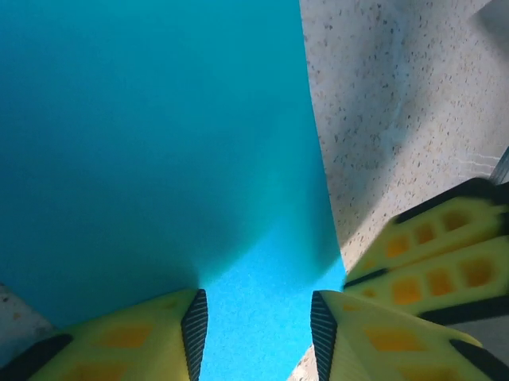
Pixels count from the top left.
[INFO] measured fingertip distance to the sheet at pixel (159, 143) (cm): 5.5
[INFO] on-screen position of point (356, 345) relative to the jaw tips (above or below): below
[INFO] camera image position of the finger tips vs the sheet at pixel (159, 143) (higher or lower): lower
